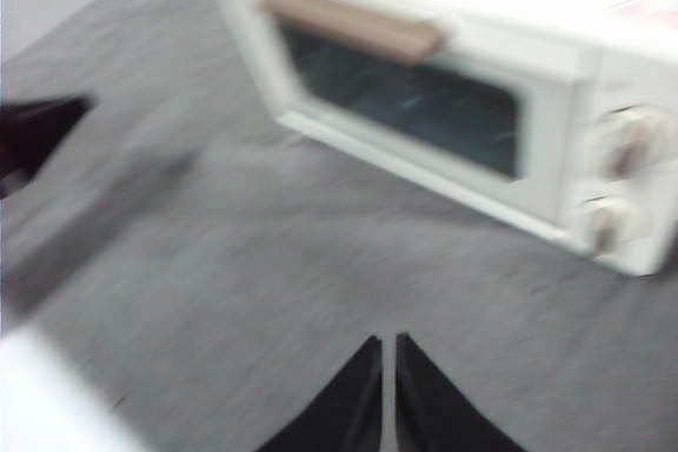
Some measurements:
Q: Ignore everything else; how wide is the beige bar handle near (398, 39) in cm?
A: 2.3 centimeters
